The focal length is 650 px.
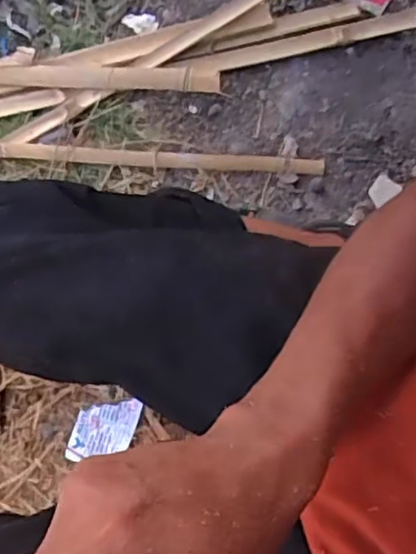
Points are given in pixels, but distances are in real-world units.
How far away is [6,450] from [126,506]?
614 mm

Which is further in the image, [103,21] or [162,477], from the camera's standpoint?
[103,21]

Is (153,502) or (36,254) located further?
(36,254)

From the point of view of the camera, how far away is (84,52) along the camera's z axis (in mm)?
906

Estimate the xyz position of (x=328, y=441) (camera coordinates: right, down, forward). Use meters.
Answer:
(0.053, 0.073, 0.289)

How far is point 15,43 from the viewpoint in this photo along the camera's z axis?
3.089 feet

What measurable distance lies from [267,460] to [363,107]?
2.390ft

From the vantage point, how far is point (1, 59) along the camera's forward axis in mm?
899

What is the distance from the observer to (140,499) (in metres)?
0.230

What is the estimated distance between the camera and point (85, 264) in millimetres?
498

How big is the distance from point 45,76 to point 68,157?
0.128 meters

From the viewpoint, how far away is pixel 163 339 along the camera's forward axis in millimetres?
492

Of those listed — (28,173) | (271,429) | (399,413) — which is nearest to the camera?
(271,429)

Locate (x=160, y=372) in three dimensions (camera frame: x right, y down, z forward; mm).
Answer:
(-37, 74, 501)

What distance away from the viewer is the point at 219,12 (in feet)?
2.978

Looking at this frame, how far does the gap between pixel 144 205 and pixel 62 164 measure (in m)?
0.334

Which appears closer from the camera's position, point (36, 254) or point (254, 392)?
point (254, 392)

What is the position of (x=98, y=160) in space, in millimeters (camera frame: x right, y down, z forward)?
(-148, -156, 868)

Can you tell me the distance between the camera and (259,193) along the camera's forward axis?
2.878 feet

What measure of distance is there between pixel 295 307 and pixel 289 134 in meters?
0.454

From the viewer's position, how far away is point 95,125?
0.887 meters

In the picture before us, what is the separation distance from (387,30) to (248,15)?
19.5 centimetres

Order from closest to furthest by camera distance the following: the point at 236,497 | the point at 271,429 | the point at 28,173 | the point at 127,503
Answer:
the point at 127,503 → the point at 236,497 → the point at 271,429 → the point at 28,173
